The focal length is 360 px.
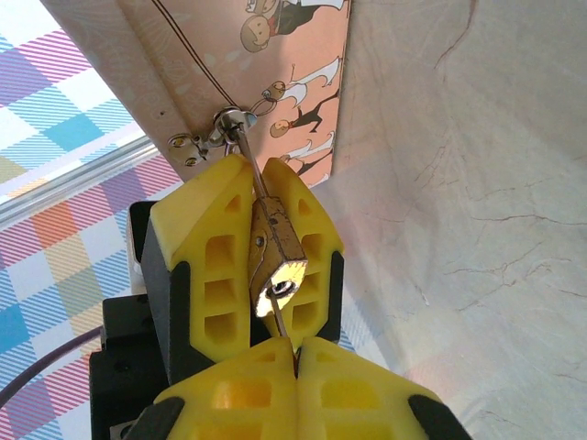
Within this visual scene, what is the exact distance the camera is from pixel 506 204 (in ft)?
0.344

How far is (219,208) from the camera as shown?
0.105m

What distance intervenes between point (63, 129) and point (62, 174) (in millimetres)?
157

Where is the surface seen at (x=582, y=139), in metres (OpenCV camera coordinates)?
(0.061, -0.017, 0.074)

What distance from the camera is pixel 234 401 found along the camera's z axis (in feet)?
0.243

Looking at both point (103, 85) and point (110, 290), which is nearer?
point (103, 85)

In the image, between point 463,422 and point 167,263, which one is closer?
point 167,263

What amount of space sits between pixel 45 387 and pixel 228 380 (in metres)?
0.895

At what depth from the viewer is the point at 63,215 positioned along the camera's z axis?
0.832m

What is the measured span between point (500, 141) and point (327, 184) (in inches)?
7.26

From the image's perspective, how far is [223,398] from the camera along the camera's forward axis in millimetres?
72

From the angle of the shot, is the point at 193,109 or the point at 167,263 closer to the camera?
the point at 167,263

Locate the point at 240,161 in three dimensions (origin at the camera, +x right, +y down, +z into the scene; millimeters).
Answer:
(-15, -18, 110)

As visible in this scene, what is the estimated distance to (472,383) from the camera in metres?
0.200

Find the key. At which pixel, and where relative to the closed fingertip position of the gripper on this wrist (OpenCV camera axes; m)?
(281, 324), offset (-0.004, -0.002, 0.022)

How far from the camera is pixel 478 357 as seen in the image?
176 millimetres

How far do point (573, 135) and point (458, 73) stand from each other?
0.112ft

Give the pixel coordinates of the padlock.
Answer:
(273, 249)

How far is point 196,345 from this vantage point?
106 mm
